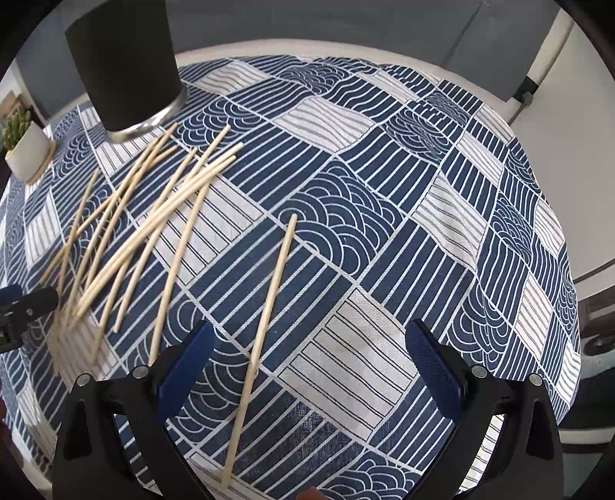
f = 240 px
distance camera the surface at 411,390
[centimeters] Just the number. 12.5
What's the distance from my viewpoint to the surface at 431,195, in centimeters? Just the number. 18.2
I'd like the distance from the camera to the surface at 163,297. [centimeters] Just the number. 12.8
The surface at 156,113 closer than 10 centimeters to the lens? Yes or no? no
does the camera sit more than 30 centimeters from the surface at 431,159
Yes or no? no
